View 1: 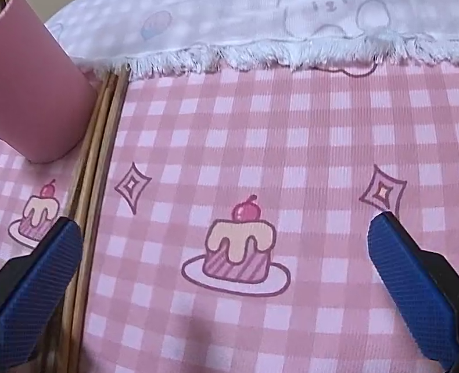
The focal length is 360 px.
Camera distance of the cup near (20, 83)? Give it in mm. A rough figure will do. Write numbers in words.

One hundred ninety millimetres

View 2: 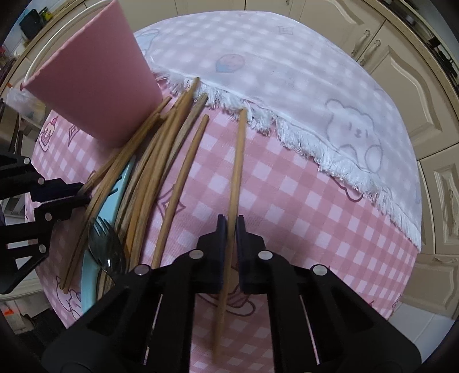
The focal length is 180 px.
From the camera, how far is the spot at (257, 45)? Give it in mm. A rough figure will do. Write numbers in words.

One hundred sixty-two millimetres

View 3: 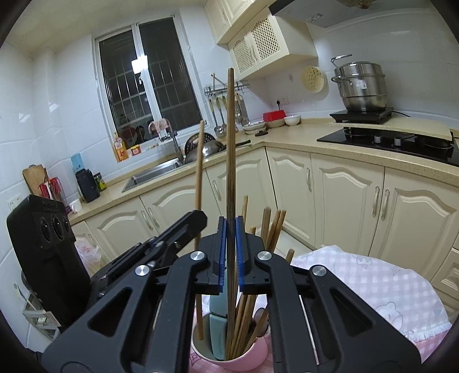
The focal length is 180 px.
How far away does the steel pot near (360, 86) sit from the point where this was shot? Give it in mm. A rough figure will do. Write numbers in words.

Five hundred seventy-five millimetres

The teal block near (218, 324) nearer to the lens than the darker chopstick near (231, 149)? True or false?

False

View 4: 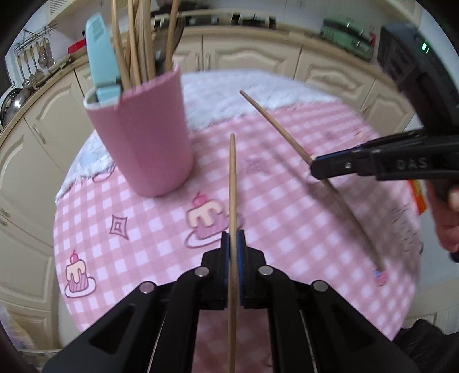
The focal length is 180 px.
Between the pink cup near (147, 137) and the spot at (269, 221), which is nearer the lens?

The pink cup near (147, 137)

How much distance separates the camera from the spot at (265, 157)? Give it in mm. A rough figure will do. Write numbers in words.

Two hundred three millimetres

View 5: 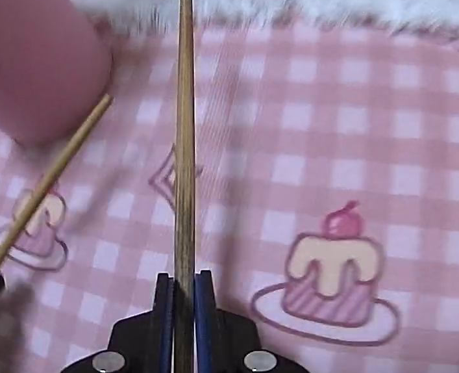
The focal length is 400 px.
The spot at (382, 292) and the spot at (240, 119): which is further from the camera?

The spot at (240, 119)

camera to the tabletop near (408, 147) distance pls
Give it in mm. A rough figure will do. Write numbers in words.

One hundred fifty-two millimetres

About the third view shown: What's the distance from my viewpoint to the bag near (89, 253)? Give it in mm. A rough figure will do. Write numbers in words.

Seven hundred forty-three millimetres

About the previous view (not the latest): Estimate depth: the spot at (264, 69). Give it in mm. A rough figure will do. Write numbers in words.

Six hundred twenty-three millimetres

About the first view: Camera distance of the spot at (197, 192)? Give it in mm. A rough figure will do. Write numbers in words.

Two hundred four millimetres

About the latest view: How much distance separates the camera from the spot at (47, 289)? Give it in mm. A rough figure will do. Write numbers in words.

One hundred seventy-three millimetres

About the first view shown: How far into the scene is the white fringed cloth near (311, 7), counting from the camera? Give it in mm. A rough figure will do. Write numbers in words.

Two hundred thirty-two millimetres

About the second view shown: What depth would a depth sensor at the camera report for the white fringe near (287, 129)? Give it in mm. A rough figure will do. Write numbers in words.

One hundred thirty-eight millimetres

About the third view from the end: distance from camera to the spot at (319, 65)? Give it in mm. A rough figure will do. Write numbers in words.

One thousand thirty millimetres

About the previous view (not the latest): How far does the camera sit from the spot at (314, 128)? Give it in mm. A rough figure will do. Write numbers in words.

Two hundred forty-two millimetres

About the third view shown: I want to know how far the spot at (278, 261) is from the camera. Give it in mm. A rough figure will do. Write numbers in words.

Seventy-three millimetres

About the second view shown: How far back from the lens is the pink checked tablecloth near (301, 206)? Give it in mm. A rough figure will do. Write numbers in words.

One hundred thirty millimetres

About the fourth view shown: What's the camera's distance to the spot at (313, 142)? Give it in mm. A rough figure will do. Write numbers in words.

Two hundred twenty-four millimetres

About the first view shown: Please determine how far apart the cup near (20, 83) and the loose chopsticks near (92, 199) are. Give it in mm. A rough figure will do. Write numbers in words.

Eighty-seven millimetres

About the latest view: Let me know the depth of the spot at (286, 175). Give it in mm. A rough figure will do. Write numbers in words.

One hundred sixty-three millimetres

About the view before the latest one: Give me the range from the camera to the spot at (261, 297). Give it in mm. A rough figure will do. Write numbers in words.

Sixty-seven millimetres

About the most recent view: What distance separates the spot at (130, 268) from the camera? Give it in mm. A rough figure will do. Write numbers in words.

One hundred sixty-six millimetres

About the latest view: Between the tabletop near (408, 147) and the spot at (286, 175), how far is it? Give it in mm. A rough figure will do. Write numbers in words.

Fifty-two millimetres

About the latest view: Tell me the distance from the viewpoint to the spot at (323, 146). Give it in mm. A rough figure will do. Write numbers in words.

One hundred sixty-three millimetres

